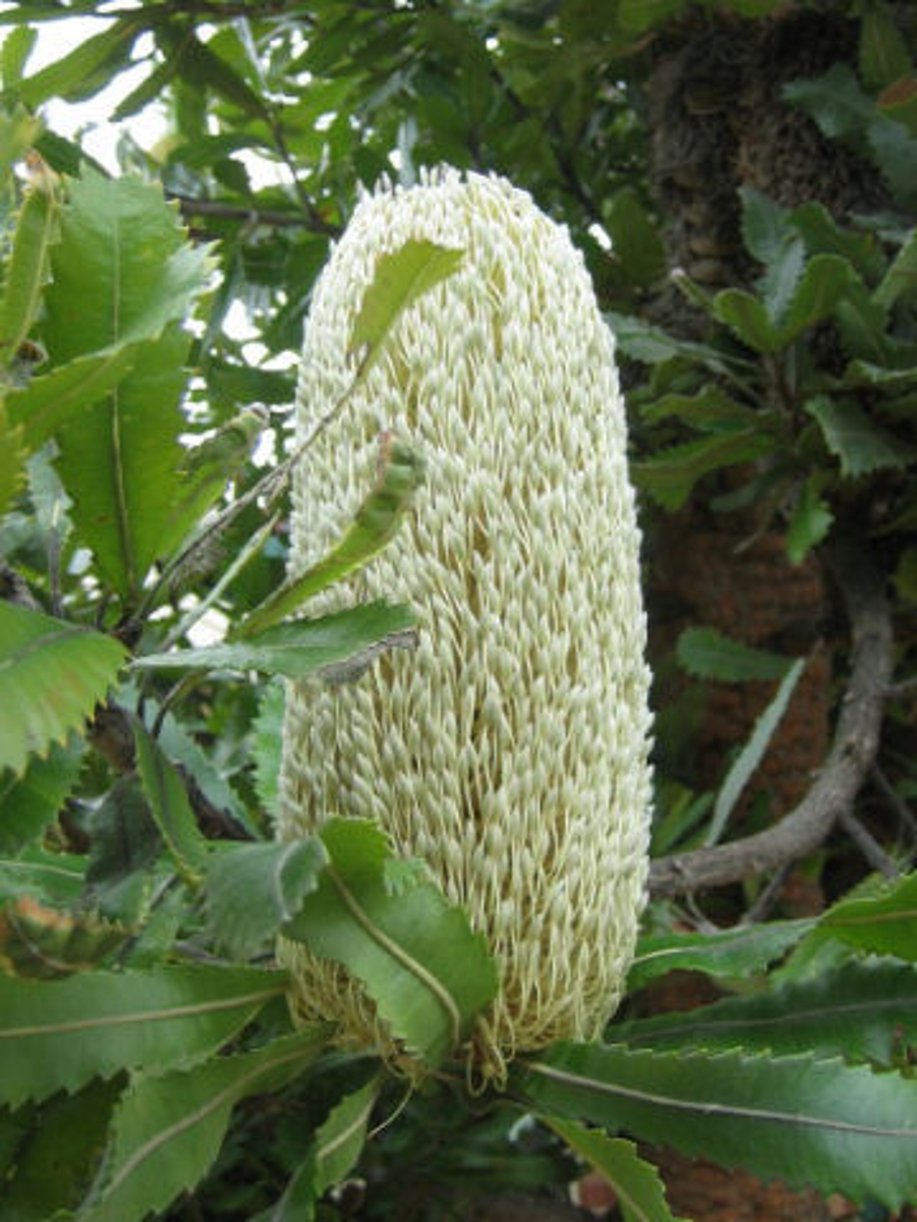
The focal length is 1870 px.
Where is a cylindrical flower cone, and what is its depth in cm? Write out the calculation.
Location: (485, 607)
Endpoints: (447, 171), (500, 1073)
Apparent size = √((500 - 447)² + (1073 - 171)²) = 904 px
True size ≈ 21.1 cm
Distance from the camera = focal length × true size / apparent size = 1870 × 21.1 / 904 = 43.6 cm
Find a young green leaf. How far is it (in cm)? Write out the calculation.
Location: (141, 406)
Endpoints: (120, 182), (126, 594)
Apparent size = √((126 - 120)² + (594 - 182)²) = 412 px
True size ≈ 9.0 cm
Distance from the camera = focal length × true size / apparent size = 1870 × 9.0 / 412 = 40.8 cm
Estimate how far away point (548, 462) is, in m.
0.443
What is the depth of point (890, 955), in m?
0.445
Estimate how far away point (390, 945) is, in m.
0.394
